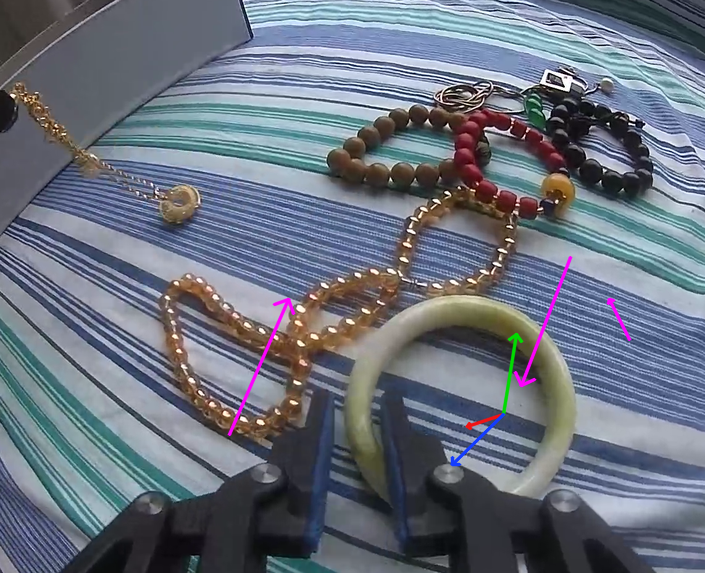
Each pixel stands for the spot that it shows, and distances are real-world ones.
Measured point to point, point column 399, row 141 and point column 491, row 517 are 18 centimeters apart.
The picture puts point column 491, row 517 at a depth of 6 centimeters.
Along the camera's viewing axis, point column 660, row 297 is 13 centimeters out.
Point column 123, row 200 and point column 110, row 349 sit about 10 centimeters from each other.
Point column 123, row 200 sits 20 centimeters from the camera.
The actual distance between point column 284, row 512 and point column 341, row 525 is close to 5 centimeters.
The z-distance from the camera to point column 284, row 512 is 7 centimeters.
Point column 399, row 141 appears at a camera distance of 19 centimeters.
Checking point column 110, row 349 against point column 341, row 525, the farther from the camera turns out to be point column 110, row 349.
